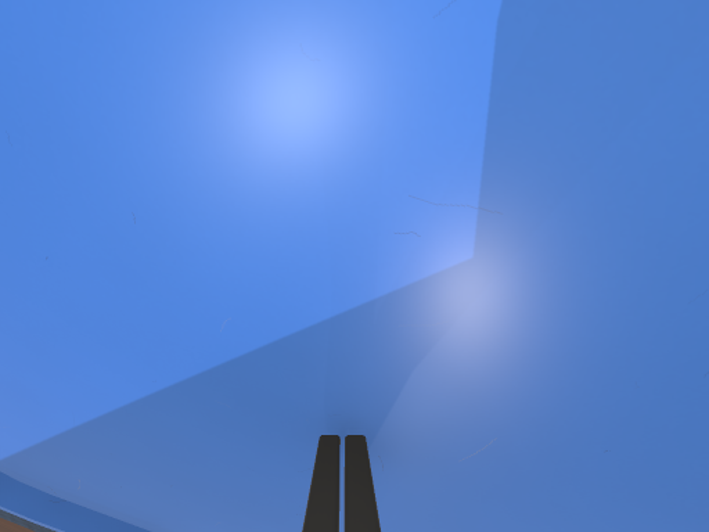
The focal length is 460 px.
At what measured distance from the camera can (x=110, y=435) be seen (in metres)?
0.126

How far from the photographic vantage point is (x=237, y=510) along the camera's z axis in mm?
139

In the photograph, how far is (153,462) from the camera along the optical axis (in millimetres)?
131

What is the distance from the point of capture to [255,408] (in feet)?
0.320

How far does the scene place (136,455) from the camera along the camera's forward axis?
0.131 meters

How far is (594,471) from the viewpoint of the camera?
0.271 feet

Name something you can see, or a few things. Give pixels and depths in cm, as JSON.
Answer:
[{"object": "tray", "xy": [355, 262], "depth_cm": 6.5}]

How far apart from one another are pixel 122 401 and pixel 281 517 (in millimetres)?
58

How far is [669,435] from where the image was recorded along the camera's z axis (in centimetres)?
7.2

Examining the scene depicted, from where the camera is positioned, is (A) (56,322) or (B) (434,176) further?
(A) (56,322)

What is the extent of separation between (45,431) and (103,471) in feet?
0.073

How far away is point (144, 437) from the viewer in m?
0.121

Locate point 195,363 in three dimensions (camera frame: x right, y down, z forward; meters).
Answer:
(-0.032, 0.020, 0.092)

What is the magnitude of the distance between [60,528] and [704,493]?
20.0 cm

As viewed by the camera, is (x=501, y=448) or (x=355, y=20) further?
(x=501, y=448)

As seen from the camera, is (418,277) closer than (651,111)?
No

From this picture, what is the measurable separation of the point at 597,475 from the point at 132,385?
98 mm

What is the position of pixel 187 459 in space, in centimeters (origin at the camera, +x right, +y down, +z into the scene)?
(-4.5, 5.2, 12.4)
